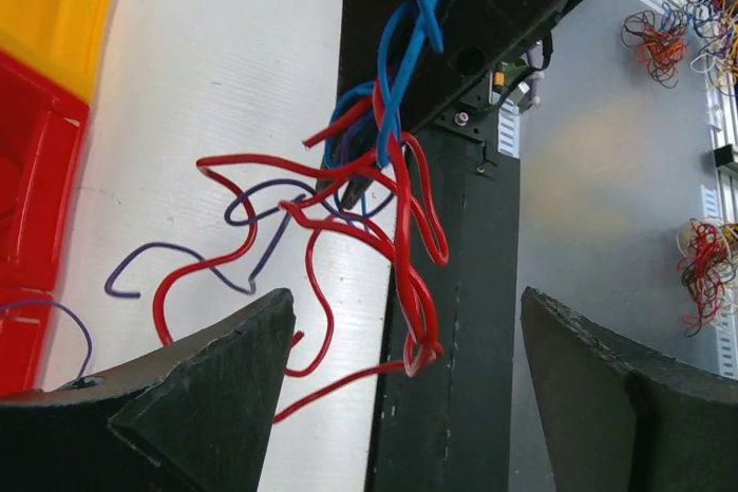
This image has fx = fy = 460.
You're trying to reach the yellow bin at (43,22). Move left or right?
A) left
B) right
Answer: A
Project the fingertip-to-red plastic bin at (24,117) vector onto the approach axis: how long is it?
A) 6.1 inches
B) 2.9 inches
C) 4.2 inches
Answer: A
Compute the lateral displacement of the red plastic bin at (24,117) from the center of the fingertips.
A) right by 9.4 inches
B) left by 9.4 inches
Answer: B
